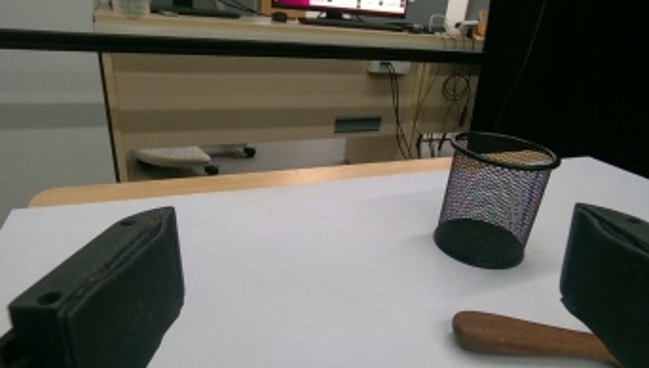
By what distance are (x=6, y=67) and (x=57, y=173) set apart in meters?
0.326

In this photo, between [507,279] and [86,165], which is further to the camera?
[86,165]

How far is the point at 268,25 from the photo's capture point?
4.566 ft

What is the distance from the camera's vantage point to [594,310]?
0.081 metres

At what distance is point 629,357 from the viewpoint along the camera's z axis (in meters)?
0.073

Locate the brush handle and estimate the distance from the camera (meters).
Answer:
(522, 334), 0.257 meters

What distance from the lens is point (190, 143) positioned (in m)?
1.473

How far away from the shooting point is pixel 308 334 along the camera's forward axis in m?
0.264

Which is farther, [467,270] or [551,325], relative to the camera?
[467,270]

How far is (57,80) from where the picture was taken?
1.202 meters

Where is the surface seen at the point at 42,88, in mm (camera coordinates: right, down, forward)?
(-809, -275, 1192)

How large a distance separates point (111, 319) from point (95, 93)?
1.392 metres

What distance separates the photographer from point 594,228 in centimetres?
8.1

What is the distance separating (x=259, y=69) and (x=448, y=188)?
1.205 metres

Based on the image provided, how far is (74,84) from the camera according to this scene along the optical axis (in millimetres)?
1224

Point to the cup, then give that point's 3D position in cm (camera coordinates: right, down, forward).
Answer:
[492,198], at (13.6, 1.2, 33.2)

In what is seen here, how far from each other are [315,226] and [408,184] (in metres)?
0.168

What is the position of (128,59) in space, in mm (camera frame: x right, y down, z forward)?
(-602, -381, 1278)

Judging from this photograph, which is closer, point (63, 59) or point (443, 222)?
point (443, 222)
